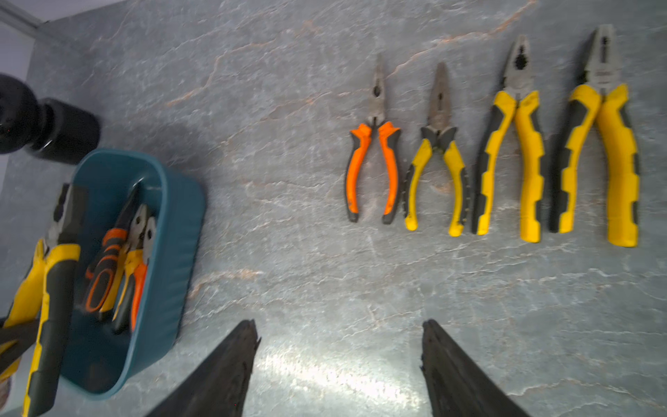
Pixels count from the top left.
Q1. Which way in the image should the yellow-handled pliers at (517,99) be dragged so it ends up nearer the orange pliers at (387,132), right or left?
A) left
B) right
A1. A)

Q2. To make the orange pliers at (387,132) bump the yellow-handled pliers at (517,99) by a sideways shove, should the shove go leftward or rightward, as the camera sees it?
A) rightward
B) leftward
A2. A)

